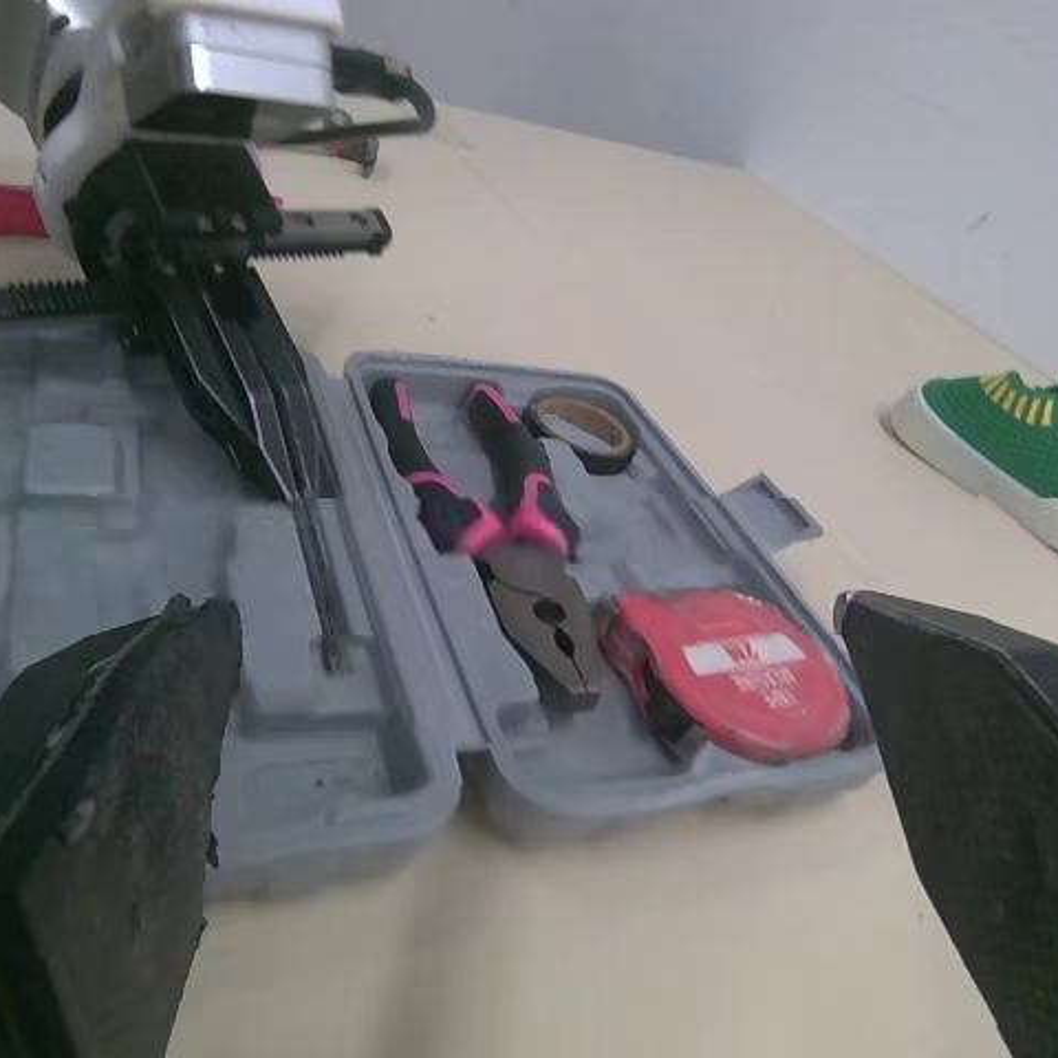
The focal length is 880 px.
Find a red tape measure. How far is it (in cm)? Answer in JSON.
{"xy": [717, 671], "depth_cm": 22.3}
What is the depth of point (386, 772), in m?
0.182
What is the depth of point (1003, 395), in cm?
45.0
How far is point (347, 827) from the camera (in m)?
0.166
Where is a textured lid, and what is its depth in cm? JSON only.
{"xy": [1041, 803], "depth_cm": 6.6}
